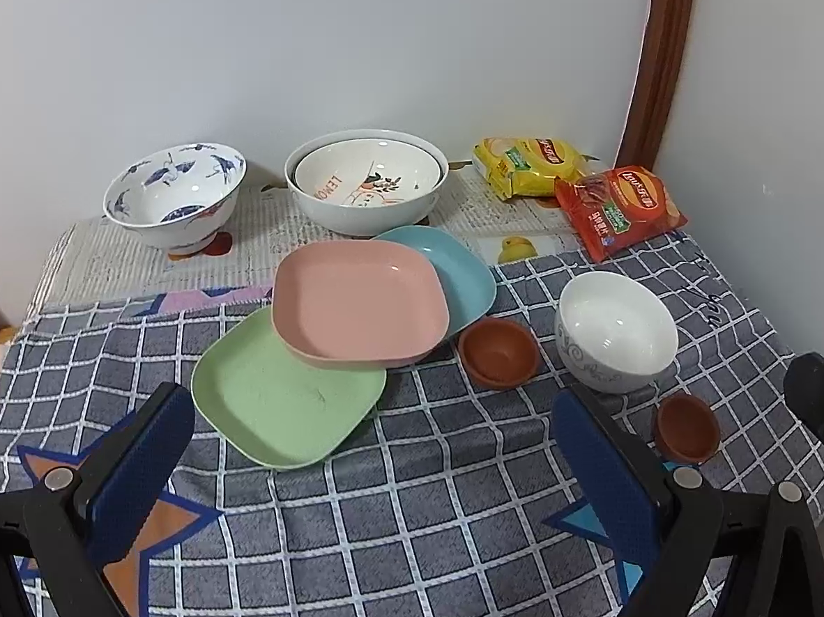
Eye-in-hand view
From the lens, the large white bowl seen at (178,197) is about 0.532 metres away.
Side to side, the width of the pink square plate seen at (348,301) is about 0.146 metres.
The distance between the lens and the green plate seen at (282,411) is 0.336 metres.
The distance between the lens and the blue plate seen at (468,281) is 0.431 metres.
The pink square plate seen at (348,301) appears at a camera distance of 0.386 metres.
